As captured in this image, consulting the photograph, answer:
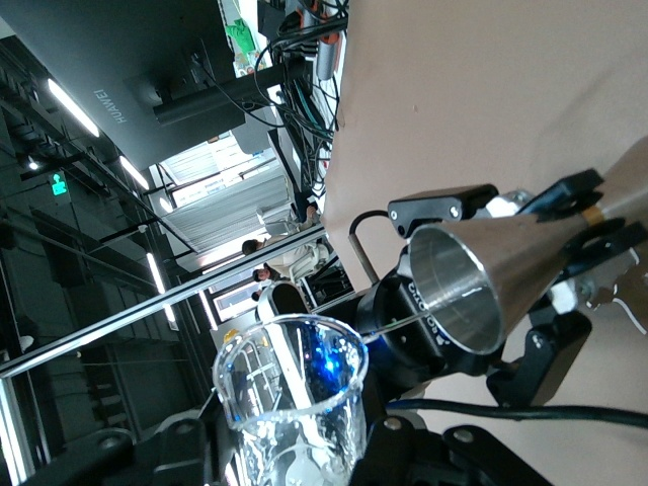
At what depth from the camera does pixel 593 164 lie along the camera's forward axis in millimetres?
271

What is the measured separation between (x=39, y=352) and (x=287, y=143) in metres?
1.123

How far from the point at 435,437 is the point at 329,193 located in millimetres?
1019

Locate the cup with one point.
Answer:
[476, 279]

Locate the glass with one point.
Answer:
(294, 404)

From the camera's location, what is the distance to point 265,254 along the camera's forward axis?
4.399 ft

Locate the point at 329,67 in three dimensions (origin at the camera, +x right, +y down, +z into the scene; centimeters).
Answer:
(0.5, -30.4, 66.9)

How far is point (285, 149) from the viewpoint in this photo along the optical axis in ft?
4.134

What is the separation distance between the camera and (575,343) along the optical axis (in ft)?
0.579

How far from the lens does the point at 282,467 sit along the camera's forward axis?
0.125 meters

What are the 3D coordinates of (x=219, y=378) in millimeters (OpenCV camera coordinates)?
(-38, 47, 138)

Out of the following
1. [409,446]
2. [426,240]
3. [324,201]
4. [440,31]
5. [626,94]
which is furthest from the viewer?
[324,201]

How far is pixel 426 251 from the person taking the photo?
0.156 meters

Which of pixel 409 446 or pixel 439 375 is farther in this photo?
pixel 439 375

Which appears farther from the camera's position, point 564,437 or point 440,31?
point 564,437

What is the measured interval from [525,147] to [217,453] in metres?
0.321

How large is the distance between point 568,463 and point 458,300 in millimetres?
471

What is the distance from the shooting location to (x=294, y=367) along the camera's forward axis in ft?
0.529

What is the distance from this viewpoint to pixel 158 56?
73.8 cm
